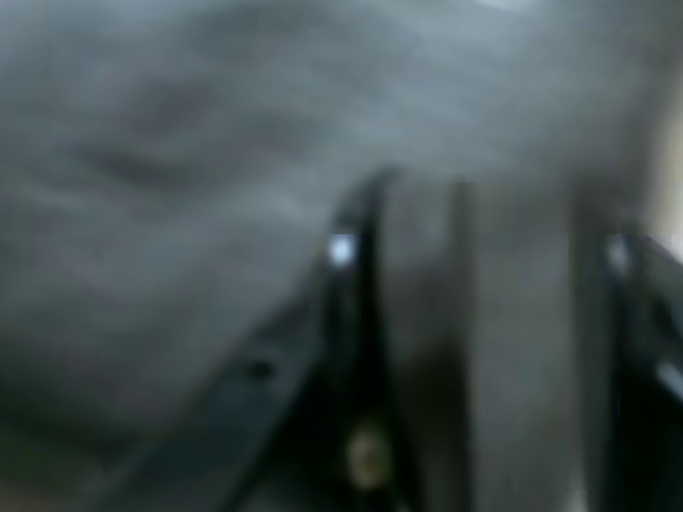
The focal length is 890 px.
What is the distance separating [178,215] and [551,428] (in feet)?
0.337

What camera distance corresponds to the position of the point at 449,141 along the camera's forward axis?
221 mm

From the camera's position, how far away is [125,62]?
237 mm

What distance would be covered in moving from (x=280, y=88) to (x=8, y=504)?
130 millimetres

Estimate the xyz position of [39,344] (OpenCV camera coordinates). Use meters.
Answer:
(-0.066, 0.021, 0.218)

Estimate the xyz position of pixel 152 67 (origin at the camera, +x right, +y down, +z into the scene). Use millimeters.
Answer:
(-44, -46, 236)

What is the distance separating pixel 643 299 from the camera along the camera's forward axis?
85mm

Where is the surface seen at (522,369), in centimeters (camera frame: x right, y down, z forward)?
(3.9, 2.5, 18.8)

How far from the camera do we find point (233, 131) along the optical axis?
0.758 feet

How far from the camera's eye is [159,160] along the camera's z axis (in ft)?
0.752

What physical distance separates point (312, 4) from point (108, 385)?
0.108 metres

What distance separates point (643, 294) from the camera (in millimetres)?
85

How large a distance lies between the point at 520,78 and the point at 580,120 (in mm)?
19

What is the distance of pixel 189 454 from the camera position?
75mm

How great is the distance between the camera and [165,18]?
0.239 meters

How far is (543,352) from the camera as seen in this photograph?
18.7cm
